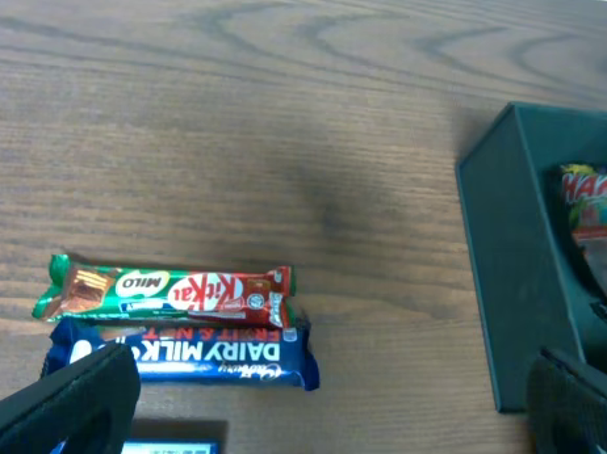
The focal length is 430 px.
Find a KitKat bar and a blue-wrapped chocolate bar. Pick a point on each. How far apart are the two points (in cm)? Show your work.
KitKat bar: pixel (96, 291), depth ~ 23.1 cm
Blue-wrapped chocolate bar: pixel (239, 356), depth ~ 23.2 cm
Gap in the image plane ~ 8.5 cm
Depth gap = 23.2 - 23.1 = 0.1 cm
Straight-line distance = sqrt(gap in the image plane**2 + depth gap**2) = sqrt(8.5**2 + 0.1**2) = 8.5 cm
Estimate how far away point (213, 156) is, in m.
0.302
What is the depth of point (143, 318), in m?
0.238
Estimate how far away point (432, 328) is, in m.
0.278
